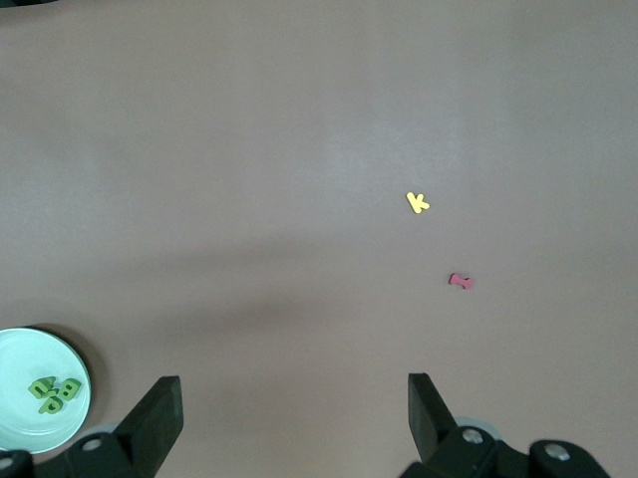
Depth estimate for the spot at (x=44, y=211), please. (in cm) Round it.

About 58 centimetres from the camera.

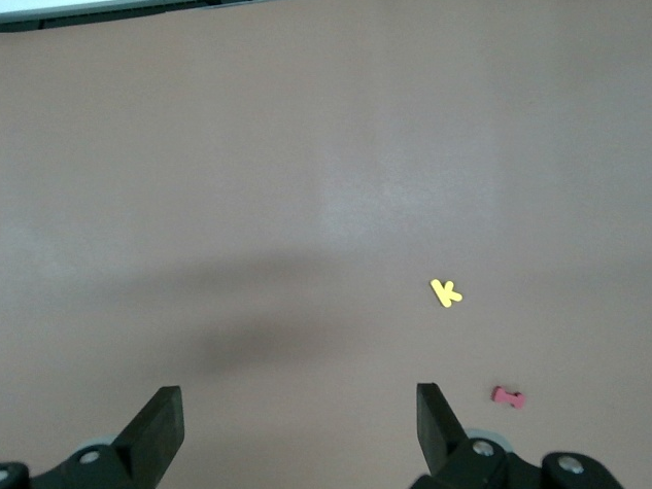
Depth estimate for the spot at (x=632, y=68), please. (in cm) Round it.

About 43 centimetres from the camera.

